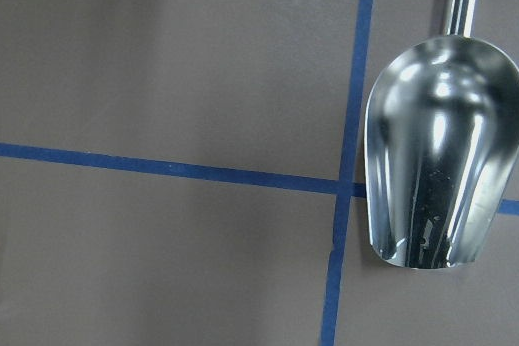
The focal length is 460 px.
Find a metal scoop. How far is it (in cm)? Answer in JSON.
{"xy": [447, 106], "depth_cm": 28.8}
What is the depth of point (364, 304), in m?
0.319
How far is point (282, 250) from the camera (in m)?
0.326
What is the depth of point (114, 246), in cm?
33.5
